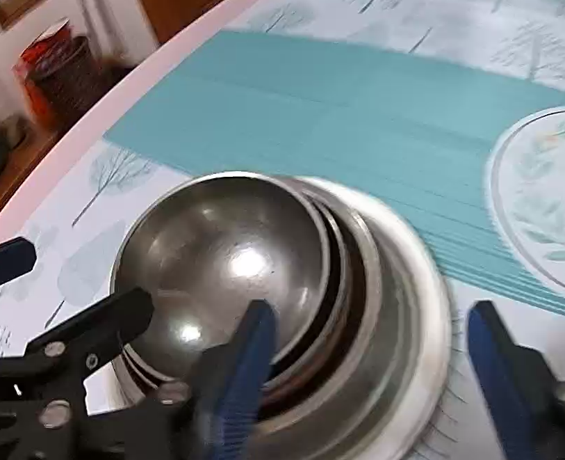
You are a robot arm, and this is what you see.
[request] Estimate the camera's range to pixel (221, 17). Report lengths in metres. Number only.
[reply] 0.567
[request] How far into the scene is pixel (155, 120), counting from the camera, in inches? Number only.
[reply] 17.4
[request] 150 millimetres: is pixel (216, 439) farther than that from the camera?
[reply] nope
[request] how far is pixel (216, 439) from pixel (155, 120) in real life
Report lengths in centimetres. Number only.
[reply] 41.7
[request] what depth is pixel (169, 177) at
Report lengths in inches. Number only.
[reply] 15.0
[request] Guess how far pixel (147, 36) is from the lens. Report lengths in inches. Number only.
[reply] 52.7
